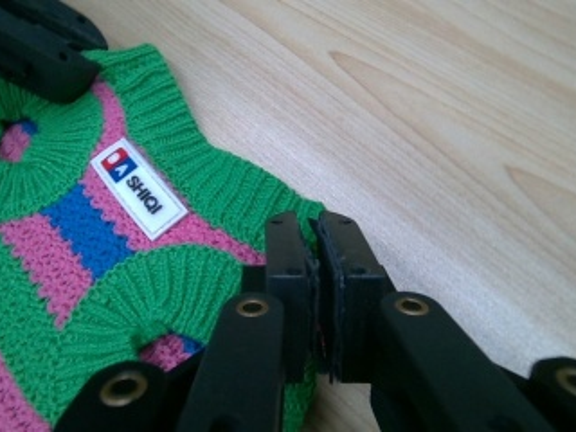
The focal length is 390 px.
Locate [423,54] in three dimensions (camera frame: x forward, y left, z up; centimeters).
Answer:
(15.0, -5.1, 6.1)

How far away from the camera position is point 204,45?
0.524ft

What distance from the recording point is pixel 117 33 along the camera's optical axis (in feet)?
0.55

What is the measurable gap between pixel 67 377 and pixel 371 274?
0.07 metres

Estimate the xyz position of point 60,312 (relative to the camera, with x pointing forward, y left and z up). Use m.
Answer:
(0.108, 0.065, -0.027)

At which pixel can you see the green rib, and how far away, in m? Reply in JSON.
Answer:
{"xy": [303, 215], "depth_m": 0.101}

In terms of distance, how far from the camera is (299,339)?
0.07m

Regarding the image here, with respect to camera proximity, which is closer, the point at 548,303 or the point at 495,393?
the point at 495,393

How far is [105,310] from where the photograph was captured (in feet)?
0.30

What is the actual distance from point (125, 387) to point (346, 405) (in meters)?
0.06

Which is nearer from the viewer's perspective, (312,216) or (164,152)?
(312,216)

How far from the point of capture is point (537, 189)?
12.3cm

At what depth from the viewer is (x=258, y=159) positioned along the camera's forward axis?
5.30 inches

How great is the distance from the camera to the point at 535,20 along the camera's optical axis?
0.505ft

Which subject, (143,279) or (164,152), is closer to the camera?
(143,279)

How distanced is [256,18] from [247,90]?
4.0 centimetres

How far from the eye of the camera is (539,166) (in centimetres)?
12.7

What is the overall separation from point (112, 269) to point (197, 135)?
51 mm
